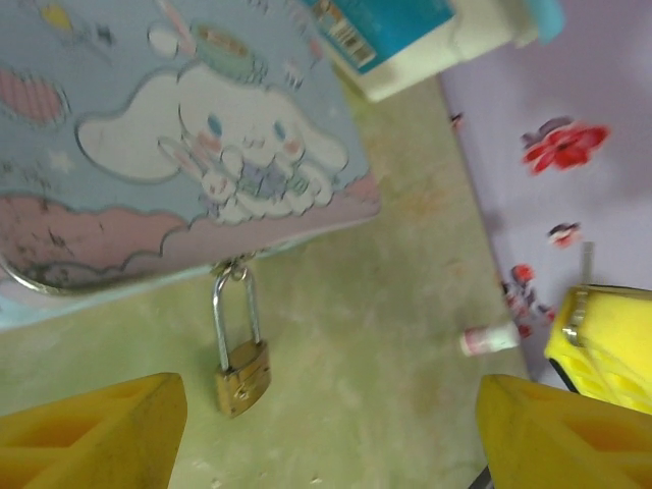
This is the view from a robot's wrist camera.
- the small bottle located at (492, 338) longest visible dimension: 5.8 cm
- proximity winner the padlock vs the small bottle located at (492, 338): The padlock
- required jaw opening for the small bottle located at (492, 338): 2.7 cm
